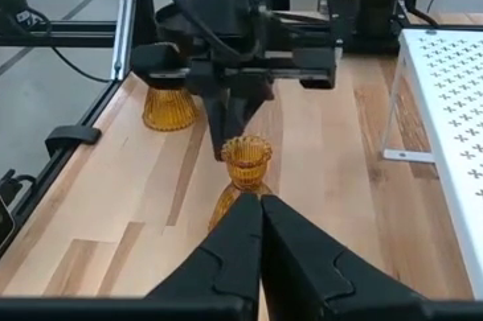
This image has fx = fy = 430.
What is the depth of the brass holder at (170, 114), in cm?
51.3
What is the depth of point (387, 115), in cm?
50.8
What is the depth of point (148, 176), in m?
0.442
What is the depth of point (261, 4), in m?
0.362
